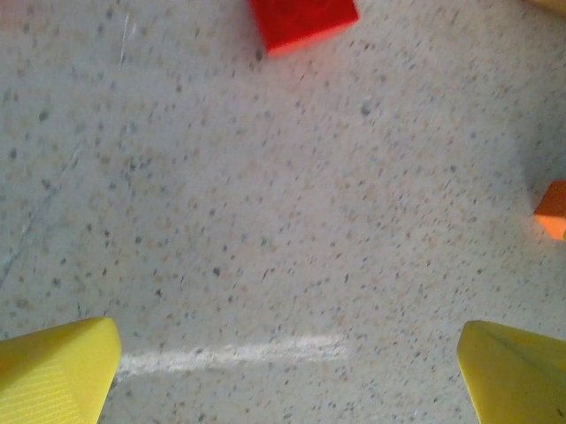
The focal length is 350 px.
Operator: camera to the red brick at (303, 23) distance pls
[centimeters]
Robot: 14.6 cm
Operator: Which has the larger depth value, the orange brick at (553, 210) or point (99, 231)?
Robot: The orange brick at (553, 210)
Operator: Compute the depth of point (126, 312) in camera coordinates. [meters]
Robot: 0.153 m
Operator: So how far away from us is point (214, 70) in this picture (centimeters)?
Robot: 15.6 cm
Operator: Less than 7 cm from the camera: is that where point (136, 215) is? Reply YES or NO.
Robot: NO
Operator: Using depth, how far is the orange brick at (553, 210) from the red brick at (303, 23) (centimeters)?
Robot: 21.6 cm
